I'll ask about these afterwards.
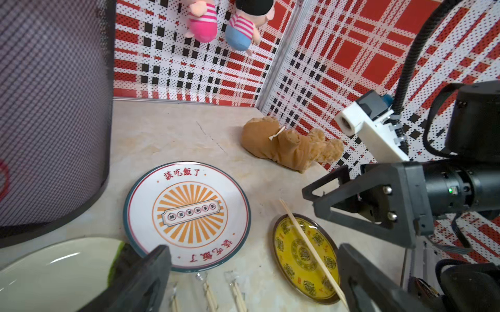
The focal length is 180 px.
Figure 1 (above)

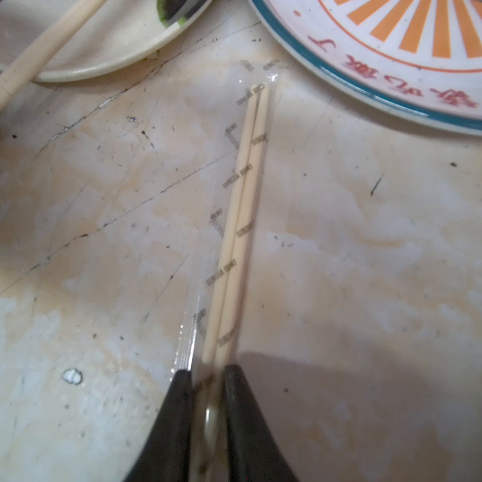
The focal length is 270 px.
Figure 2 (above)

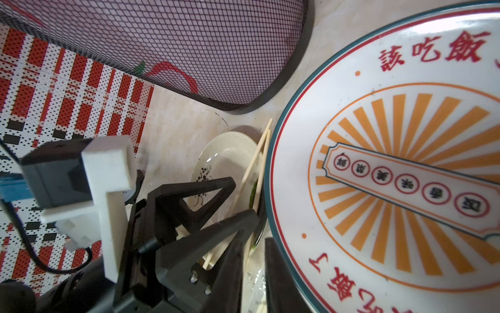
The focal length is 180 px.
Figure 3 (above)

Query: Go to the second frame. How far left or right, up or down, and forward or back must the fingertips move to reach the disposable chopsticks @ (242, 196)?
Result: right by 0.015 m / up by 0.050 m / forward by 0.050 m
